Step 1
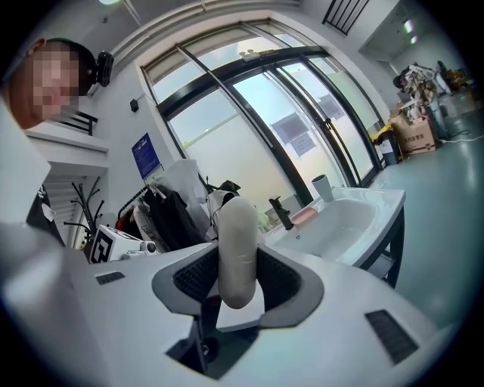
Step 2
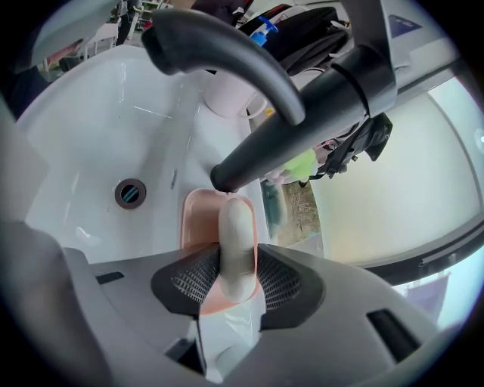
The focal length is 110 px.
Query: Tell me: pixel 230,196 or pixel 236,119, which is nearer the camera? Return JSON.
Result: {"estimate": "pixel 230,196"}
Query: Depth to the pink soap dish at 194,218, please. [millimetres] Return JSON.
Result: {"estimate_mm": 106}
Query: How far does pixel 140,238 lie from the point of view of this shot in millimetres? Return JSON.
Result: {"estimate_mm": 126}
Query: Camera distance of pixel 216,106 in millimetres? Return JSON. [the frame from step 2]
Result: {"estimate_mm": 174}
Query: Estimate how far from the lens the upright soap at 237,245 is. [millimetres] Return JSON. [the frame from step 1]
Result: {"estimate_mm": 80}
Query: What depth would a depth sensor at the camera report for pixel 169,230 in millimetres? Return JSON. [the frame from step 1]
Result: {"estimate_mm": 648}
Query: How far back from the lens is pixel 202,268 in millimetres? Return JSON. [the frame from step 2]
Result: {"estimate_mm": 74}
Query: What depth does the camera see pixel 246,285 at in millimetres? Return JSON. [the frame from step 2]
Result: {"estimate_mm": 89}
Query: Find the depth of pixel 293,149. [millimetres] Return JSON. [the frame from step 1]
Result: {"estimate_mm": 1303}
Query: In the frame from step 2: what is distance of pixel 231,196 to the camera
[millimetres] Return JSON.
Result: {"estimate_mm": 134}
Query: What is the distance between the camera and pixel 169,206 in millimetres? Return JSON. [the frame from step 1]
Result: {"estimate_mm": 751}
